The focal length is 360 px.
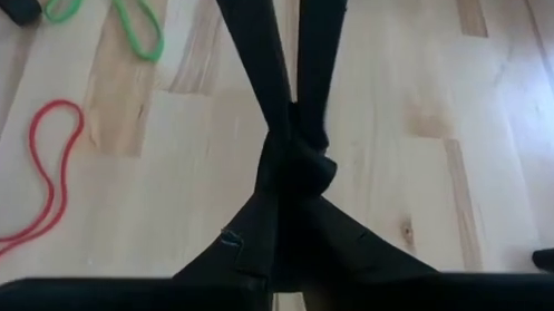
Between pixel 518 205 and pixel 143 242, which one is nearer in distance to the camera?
pixel 143 242

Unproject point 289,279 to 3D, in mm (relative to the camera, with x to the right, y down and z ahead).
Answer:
(3, 33, 99)

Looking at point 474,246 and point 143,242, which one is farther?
point 474,246

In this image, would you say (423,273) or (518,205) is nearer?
(423,273)

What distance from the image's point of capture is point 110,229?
207mm

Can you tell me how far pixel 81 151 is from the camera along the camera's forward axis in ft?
0.722

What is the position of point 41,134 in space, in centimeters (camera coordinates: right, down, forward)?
(-14.8, -1.3, 21.9)

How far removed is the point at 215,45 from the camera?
263 mm

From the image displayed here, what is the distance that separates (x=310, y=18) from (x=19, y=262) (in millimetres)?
206

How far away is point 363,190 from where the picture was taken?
0.794 ft

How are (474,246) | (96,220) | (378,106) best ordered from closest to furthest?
(96,220) < (474,246) < (378,106)

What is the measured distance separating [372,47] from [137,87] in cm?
17.9

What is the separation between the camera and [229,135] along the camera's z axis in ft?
0.787

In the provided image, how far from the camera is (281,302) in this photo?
21.0 cm

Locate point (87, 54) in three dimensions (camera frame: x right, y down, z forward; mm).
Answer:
(-133, -71, 243)

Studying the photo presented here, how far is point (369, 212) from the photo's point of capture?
237 mm

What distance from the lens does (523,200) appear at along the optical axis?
0.259 metres

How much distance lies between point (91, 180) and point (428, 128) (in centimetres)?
23.0

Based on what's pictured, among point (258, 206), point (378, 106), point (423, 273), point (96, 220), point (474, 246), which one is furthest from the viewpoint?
point (378, 106)

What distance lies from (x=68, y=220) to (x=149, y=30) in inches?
5.61

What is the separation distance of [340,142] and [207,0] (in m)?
0.150

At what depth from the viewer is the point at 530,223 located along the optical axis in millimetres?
253

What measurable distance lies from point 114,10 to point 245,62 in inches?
8.69
